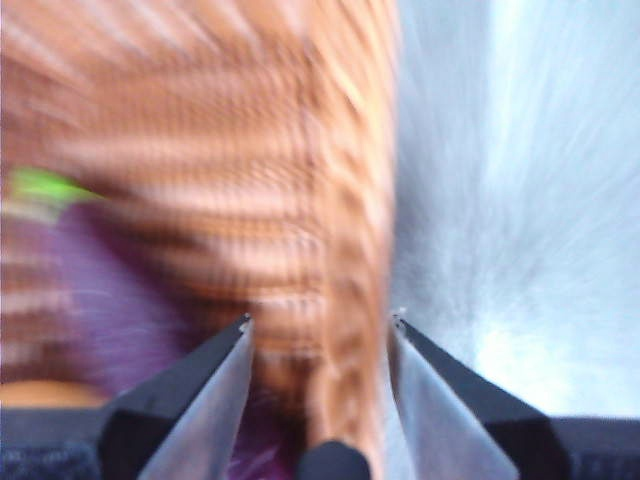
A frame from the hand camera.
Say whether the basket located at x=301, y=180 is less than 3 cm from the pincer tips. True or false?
False.
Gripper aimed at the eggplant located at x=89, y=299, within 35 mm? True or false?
False.
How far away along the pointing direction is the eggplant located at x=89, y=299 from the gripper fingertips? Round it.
1 in.
